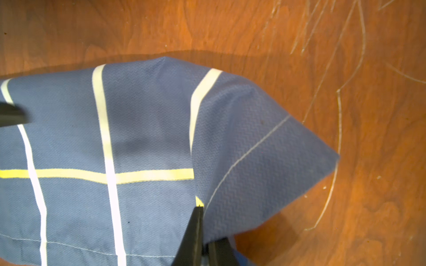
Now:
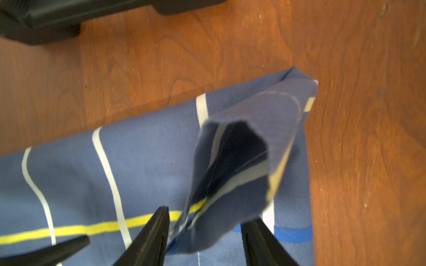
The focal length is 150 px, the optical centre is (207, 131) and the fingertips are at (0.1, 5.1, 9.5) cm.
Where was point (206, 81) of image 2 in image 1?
[116, 51]
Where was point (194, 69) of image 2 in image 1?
[106, 37]
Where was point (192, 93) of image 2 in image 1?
[102, 60]
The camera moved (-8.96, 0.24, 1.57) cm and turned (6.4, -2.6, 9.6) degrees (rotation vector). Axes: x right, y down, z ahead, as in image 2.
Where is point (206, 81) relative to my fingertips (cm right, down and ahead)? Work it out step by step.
In image 1: (116, 51)
Lens distortion: small
Corrected for the turn = (116, 51) rotated by (-6.4, 2.6, -9.6) degrees = (119, 87)
Parallax in x = 119 − 206 = -87 px
Pixels from centre = 119 − 207 = -88 px
Depth = (focal length × move right − pixels from centre × move ahead) / parallax = (150 × (-8.96) − (-88) × 1.57) / (-87) = (-1344 − (-138.16)) / (-87) = -1205.84 / (-87) = 13.9 cm
Right of the camera ≈ -0.1 cm
Down from the camera ≈ -4.3 cm
Offset = (right, down, depth) − fingertips = (-0.1, -4.3, 13.9) − (0.1, 5.1, 9.5) = (-0.2, -9.4, 4.4) cm
Would the fingertips close on that exact spot? no
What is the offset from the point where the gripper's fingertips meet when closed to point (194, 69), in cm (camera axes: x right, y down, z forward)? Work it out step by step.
In image 1: (106, 37)
Lens distortion: small
Corrected for the turn = (106, 37) rotated by (-6.4, 2.6, -9.6) degrees = (109, 77)
Parallax in x = 109 − 194 = -85 px
Pixels from centre = 109 − 207 = -98 px
Depth = (focal length × move right − pixels from centre × move ahead) / parallax = (150 × (-8.96) − (-98) × 1.57) / (-85) = (-1344 − (-153.86)) / (-85) = -1190.14 / (-85) = 14.0 cm
Right of the camera ≈ -1.2 cm
Down from the camera ≈ -5.4 cm
Offset = (right, down, depth) − fingertips = (-1.2, -5.4, 14.0) − (0.1, 5.1, 9.5) = (-1.3, -10.5, 4.5) cm
Would the fingertips close on that exact spot? no
